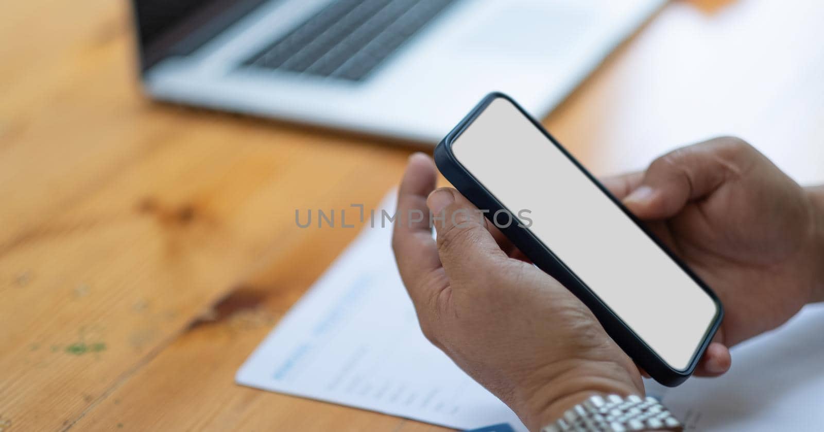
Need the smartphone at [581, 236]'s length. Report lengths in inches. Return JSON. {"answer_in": 5.3}
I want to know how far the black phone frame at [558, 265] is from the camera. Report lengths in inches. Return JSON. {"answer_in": 18.3}
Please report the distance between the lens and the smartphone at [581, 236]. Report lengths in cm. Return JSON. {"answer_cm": 48.1}
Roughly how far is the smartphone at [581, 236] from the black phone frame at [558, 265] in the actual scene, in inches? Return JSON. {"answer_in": 0.9}
